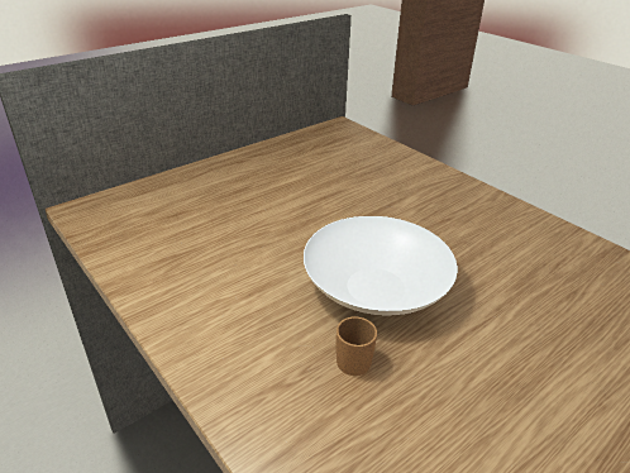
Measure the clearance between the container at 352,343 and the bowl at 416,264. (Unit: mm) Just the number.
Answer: 18
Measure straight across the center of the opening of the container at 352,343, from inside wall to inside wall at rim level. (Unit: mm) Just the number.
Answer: 51
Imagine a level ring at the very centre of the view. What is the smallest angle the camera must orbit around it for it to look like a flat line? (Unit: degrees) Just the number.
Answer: 36
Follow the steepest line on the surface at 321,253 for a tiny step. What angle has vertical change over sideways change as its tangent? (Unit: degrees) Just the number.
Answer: 41
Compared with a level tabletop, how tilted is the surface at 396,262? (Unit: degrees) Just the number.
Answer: 30
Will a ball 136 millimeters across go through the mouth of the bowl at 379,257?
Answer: Yes.
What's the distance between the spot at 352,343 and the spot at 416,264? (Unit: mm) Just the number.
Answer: 218
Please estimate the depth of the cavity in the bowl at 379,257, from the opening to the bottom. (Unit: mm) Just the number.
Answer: 63
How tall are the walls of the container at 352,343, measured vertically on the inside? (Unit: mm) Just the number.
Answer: 58
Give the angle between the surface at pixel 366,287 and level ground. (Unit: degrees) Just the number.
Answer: 0
